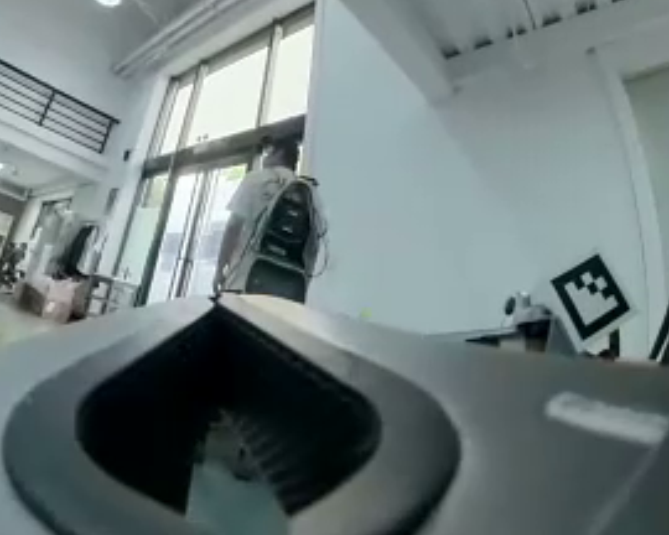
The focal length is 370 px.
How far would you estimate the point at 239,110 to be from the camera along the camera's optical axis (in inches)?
171.38

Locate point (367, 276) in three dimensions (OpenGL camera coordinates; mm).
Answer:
(230, -62, -2797)

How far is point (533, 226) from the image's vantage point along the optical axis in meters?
2.25

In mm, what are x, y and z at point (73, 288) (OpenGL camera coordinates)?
(-3386, -537, -4422)

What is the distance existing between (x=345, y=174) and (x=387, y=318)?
1127 mm

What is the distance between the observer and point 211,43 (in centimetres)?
460.5

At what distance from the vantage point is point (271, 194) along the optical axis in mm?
1873

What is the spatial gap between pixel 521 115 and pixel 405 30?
96.3 centimetres

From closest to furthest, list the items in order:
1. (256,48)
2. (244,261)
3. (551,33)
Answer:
(244,261) < (551,33) < (256,48)

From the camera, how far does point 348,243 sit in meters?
2.91

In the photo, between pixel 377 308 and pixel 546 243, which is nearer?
pixel 546 243

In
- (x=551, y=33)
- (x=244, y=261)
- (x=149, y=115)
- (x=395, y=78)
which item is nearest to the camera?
(x=244, y=261)

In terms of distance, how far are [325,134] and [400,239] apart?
1.16 meters

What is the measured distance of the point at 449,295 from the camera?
2.48 m

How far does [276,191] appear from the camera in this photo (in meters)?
1.86

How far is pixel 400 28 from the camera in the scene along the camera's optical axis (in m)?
1.86

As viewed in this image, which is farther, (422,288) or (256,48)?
(256,48)

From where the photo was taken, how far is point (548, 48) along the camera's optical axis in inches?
85.86

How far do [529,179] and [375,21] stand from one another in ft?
4.31

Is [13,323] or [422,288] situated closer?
[422,288]

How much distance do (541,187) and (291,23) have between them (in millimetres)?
3603

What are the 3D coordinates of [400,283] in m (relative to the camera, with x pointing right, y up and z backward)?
(0.427, -0.111, -2.665)

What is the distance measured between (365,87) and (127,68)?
16.362 ft
